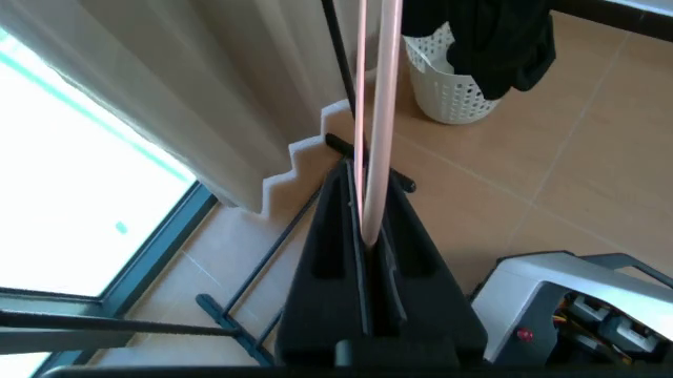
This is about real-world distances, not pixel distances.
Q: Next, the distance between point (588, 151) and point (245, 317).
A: 1246 mm
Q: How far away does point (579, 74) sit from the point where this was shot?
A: 1215 mm
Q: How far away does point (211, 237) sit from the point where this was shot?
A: 1271 mm
